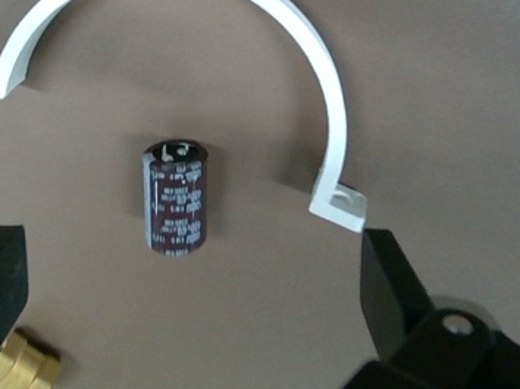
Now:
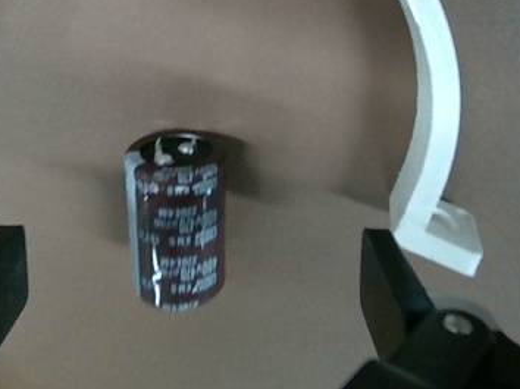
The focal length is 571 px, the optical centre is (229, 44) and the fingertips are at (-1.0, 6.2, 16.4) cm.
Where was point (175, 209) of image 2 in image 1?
[174, 188]
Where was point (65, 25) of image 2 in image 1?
[104, 72]
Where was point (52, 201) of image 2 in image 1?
[92, 187]
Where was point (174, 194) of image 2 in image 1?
[173, 179]
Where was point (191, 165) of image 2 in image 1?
[185, 161]
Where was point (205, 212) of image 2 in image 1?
[193, 191]
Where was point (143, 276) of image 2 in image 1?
[153, 232]
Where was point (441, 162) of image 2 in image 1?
[337, 160]
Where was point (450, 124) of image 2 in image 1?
[340, 137]
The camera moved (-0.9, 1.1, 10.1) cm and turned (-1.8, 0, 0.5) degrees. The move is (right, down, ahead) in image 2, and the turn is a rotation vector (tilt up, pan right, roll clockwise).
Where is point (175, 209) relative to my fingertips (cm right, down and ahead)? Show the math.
Match in image 1: (174, 188)
Lens distortion: small
With the camera's turn undone = (174, 188) rotated by (1.8, 0, -0.5) degrees = (176, 170)
Parallax in y = 170 − 209 = -39 px
Pixels from centre = 170 − 44 = 126 px
Depth = (focal length × move down − pixels from centre × move ahead) ÷ parallax = (571 × 1.1 − 126 × 10.1) ÷ (-39) = (628.1 − 1272.6) ÷ (-39) = -644.5 ÷ (-39) = 16.5 cm
Right of the camera = (x − centre x) × depth ÷ focal length = (175 − 229) × 16.5 ÷ 571 = -1.6 cm
Down from the camera = (y − centre y) × depth ÷ focal length = (209 − 44) × 16.5 ÷ 571 = 4.8 cm
From the fingertips = (right, down, depth) − fingertips = (-1.6, 4.8, 16.5) − (-1.0, 6.2, 16.4) = (-0.6, -1.4, 0.1) cm
Between the fingers? maybe
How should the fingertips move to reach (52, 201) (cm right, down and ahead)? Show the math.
Match in image 1: (92, 187)
Lens distortion: small
With the camera's turn undone = (92, 187) rotated by (1.8, 0, -0.5) degrees = (94, 169)
Parallax in x = 94 − 52 = 42 px
Pixels from centre = 94 − 229 = -135 px
Depth = (focal length × move right − pixels from centre × move ahead) ÷ parallax = (571 × (-0.9) − (-135) × 10.1) ÷ 42 = (-513.9 − (-1363.5)) ÷ 42 = 849.6 ÷ 42 = 20.2 cm
Right of the camera = (x − centre x) × depth ÷ focal length = (52 − 229) × 20.2 ÷ 571 = -6.3 cm
Down from the camera = (y − centre y) × depth ÷ focal length = (201 − 44) × 20.2 ÷ 571 = 5.6 cm
From the fingertips = (right, down, depth) − fingertips = (-6.3, 5.6, 20.2) − (-1.0, 6.2, 16.4) = (-5.3, -0.6, 3.8) cm
Between the fingers? no
